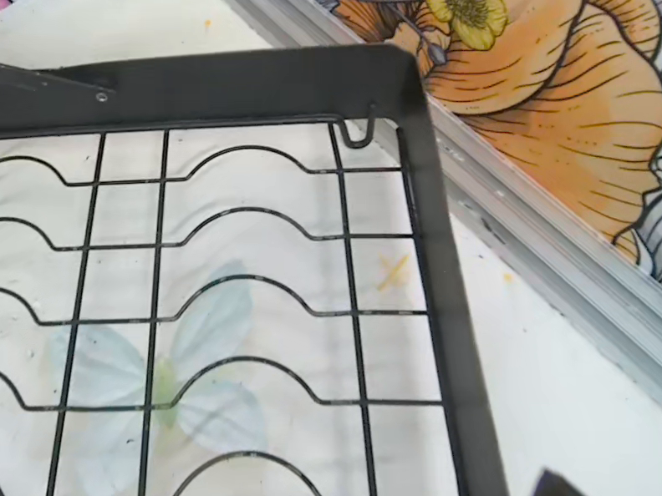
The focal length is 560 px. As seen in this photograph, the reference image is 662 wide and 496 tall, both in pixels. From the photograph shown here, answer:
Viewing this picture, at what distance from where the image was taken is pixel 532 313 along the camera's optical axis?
28.6 cm

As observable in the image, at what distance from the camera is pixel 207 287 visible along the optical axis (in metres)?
0.279

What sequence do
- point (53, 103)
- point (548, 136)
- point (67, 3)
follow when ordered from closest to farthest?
point (53, 103), point (548, 136), point (67, 3)

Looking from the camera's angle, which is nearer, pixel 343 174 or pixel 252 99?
pixel 252 99

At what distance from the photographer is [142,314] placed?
0.894 feet

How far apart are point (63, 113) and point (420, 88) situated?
0.606ft

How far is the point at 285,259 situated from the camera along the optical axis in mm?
289

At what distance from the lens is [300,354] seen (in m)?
0.270

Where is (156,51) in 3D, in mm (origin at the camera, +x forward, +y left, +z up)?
(348, 117, 121)

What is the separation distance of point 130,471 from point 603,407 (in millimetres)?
206

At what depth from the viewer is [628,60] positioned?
275mm

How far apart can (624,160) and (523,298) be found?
3.57 inches

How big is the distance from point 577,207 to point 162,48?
27.3 centimetres

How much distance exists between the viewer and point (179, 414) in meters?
0.256

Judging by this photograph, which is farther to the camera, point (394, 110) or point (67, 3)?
point (67, 3)

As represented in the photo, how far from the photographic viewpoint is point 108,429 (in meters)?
0.252

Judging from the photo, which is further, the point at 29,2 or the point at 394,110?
the point at 29,2

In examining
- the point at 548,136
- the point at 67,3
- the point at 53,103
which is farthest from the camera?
the point at 67,3

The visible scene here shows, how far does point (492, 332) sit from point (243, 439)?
0.123 metres

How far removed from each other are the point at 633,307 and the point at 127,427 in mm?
270

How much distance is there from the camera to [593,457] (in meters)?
0.262

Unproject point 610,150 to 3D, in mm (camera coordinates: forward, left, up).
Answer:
(315, -141, 49)

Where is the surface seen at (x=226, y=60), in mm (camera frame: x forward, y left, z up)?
(261, 52, 85)
